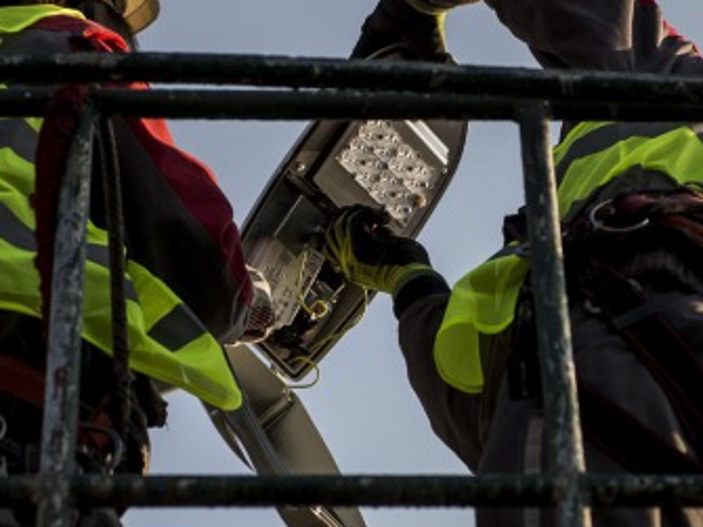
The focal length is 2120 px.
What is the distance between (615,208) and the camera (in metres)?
3.56

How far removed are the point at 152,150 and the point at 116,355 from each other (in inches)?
18.6

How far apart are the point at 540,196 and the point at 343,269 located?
244cm

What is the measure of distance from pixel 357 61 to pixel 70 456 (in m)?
0.66

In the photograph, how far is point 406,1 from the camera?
16.5 feet

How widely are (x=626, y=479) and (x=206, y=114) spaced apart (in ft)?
2.38

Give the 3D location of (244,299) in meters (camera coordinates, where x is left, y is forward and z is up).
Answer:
(0.17, 3.44, -0.06)

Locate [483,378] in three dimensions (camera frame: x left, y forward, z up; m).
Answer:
(-0.24, 3.77, -0.21)

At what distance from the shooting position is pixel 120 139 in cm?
331

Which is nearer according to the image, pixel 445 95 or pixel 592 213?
pixel 445 95

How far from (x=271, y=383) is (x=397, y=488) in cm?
253

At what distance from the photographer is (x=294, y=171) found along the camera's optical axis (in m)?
4.95

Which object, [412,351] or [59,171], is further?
[412,351]

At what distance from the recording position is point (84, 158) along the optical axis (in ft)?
8.13

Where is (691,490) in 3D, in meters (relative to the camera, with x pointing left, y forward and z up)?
(-0.34, 2.11, -0.23)

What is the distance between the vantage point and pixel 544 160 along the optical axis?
2.50 metres

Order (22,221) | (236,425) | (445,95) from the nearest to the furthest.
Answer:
(445,95) → (22,221) → (236,425)

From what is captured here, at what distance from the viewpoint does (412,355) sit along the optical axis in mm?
4336

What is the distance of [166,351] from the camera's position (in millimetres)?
3144

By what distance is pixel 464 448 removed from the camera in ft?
13.2

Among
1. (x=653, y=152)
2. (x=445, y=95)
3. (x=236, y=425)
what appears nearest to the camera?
(x=445, y=95)

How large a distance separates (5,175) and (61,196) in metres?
0.81

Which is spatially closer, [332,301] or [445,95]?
[445,95]
